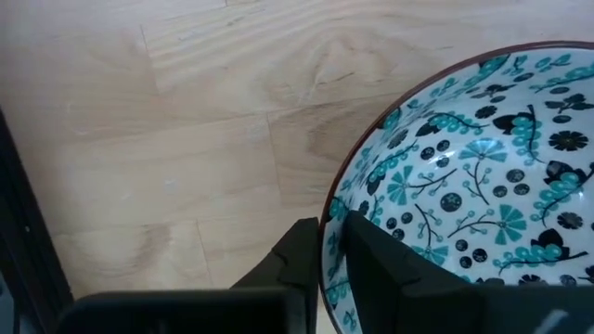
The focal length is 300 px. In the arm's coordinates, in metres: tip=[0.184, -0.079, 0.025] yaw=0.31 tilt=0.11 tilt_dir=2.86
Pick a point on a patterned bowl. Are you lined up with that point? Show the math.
Patterned bowl: at (467, 170)
Where the gripper would land: (327, 187)
Offset right in the image ≈ 0.058 m
Offset up in the image ≈ 0.014 m
Image right, in the arm's axes = (cos(yaw), sin(yaw)) = (cos(0.31), sin(0.31)) = (0.952, 0.305)
Image up, in the arm's axes = (-sin(yaw), cos(yaw)) = (-0.305, 0.952)
Move = offset right * image right + offset up * image up = 0.058 * (0.952, 0.305) + 0.014 * (-0.305, 0.952) = (0.051, 0.031) m
Target = tip + move = (0.184, -0.079) + (0.051, 0.031) = (0.235, -0.048) m
Length of the move = sqrt(0.051^2 + 0.031^2) = 0.060 m
Lined up (within 0.02 m)? 0.060 >= 0.02, so no
